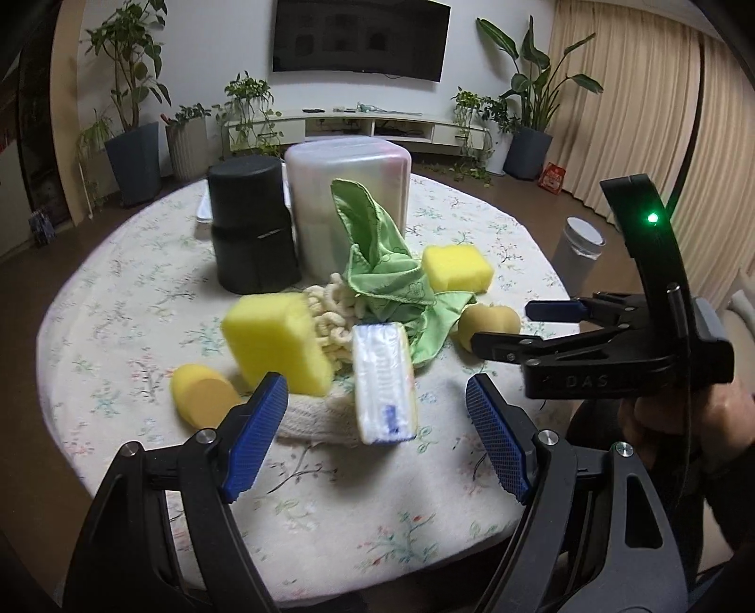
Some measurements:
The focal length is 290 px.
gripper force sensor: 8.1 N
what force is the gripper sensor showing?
the gripper force sensor reads 8.1 N.

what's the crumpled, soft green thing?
a piece of cloth

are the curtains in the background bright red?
no, they're beige

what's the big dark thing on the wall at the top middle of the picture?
it's a flat-screen tv mounted on the wall.

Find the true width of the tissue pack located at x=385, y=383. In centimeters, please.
2.5 cm

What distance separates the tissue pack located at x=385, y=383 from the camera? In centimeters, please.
11.6 cm

